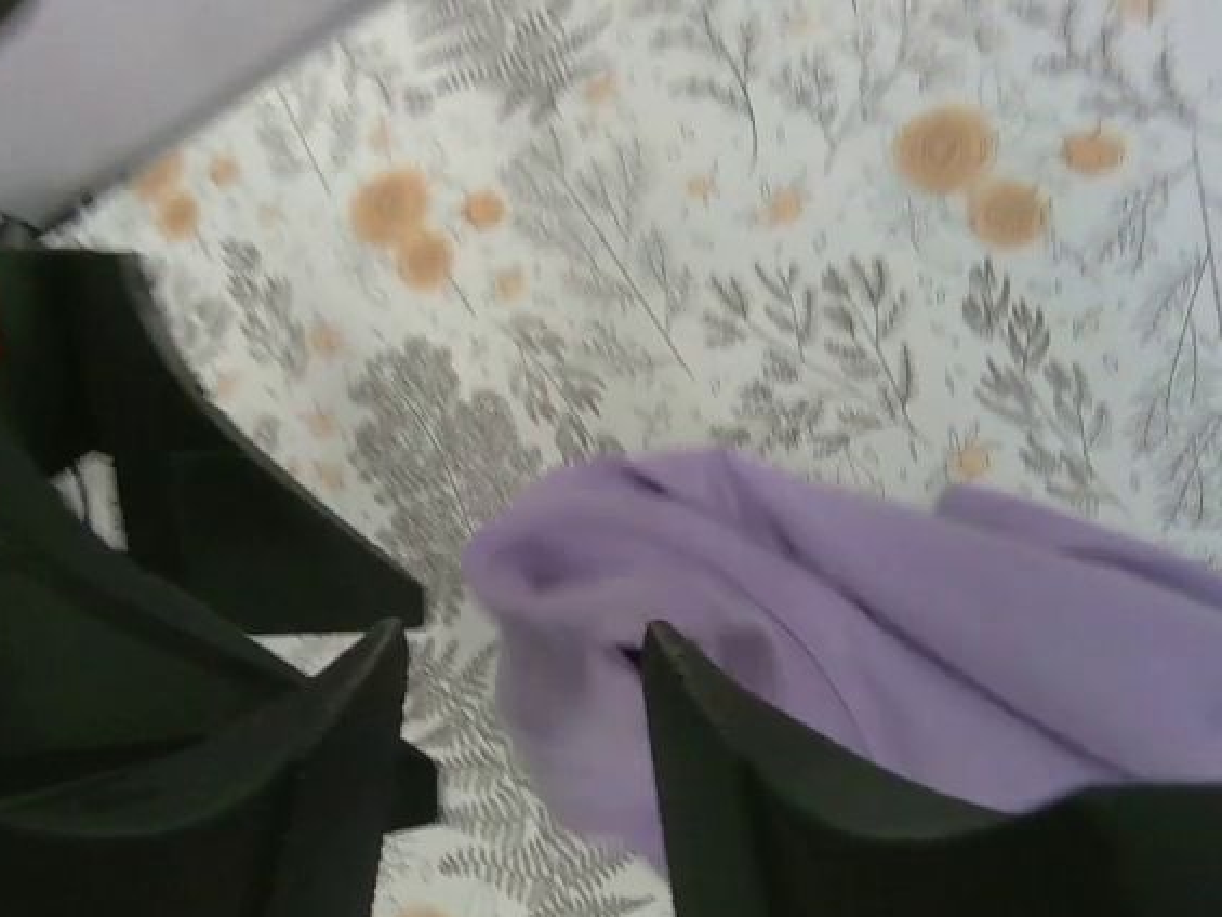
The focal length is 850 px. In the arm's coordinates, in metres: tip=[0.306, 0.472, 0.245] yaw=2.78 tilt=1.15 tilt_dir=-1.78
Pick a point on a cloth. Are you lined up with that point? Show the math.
Cloth: at (1013, 654)
Where the gripper would land if it went straight down: (697, 703)
Error right in the picture ≈ 0.111 m
Error up in the picture ≈ 0.013 m
Picture right, in the arm's axes = (cos(yaw), sin(yaw)) = (cos(2.78), sin(2.78)) = (-0.935, 0.354)
Picture up, in the arm's axes = (-sin(yaw), cos(yaw)) = (-0.354, -0.935)
Move = error right * picture right + error up * picture up = 0.111 * (-0.935, 0.354) + 0.013 * (-0.354, -0.935) = (-0.108, 0.027) m
New position = tip + move = (0.306, 0.472) + (-0.108, 0.027) = (0.198, 0.499) m
Distance to move = sqrt((-0.108)^2 + 0.027^2) = 0.111 m
Lined up (within 0.02 m)? 0.111 >= 0.02, so no
